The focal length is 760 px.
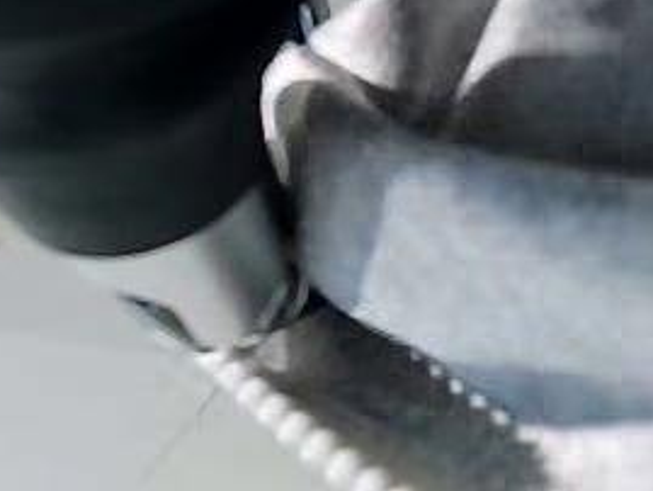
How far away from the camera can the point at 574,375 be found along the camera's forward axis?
82 millimetres

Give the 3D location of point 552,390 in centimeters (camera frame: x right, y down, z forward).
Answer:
(2.5, 1.6, 8.5)

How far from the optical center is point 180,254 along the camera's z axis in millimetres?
88

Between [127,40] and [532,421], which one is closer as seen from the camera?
[127,40]

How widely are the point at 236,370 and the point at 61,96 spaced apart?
0.162 ft

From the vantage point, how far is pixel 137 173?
74 mm

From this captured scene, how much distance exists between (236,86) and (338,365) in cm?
4.5

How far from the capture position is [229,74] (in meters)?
0.070

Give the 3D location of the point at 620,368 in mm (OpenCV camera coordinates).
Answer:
(31, 13, 79)

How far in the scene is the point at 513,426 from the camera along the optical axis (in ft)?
0.300

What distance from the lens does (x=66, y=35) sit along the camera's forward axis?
0.059 meters

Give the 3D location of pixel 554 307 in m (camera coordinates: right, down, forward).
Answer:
(0.024, 0.007, 0.080)

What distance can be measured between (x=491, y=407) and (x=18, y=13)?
0.066m

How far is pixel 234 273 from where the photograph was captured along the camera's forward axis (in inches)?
3.69

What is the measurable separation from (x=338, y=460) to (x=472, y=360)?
0.063 ft

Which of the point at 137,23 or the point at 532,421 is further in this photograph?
the point at 532,421

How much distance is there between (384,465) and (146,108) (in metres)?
0.049

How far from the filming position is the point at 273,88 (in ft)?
0.335

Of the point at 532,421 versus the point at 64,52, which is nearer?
the point at 64,52

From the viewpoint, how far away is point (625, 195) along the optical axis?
0.076 meters

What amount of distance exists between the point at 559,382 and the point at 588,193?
0.071 ft
